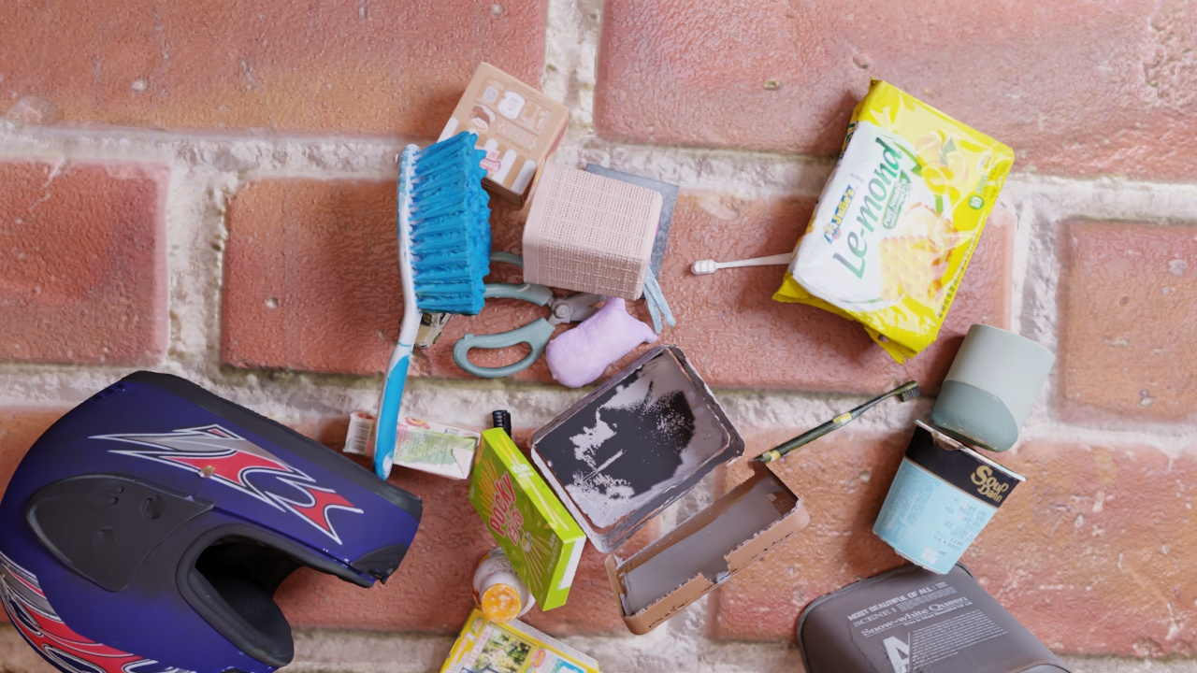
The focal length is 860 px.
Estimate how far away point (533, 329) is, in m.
0.84
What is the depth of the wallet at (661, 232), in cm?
85.9
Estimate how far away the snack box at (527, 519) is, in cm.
78.4
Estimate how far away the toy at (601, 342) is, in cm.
84.3
